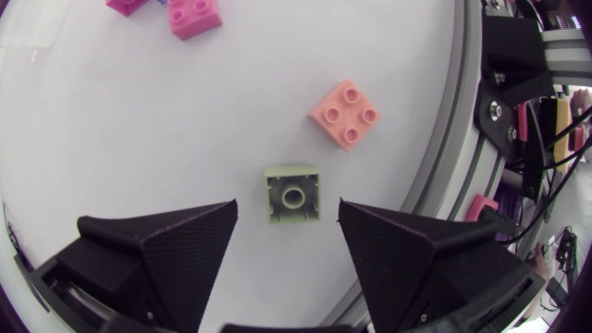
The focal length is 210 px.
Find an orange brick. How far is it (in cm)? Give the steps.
Location: (344, 113)
Edges: (327, 95), (366, 134)
Apparent size = sqrt((366 - 327)**2 + (134 - 95)**2) = 55 px
Physical size ~ 3.2 cm
Depth = focal length * physical size / apparent size = 210 * 3.2 / 55 = 12.2 cm
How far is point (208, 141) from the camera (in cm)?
13.2
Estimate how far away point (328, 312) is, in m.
0.167
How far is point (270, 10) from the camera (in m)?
0.119
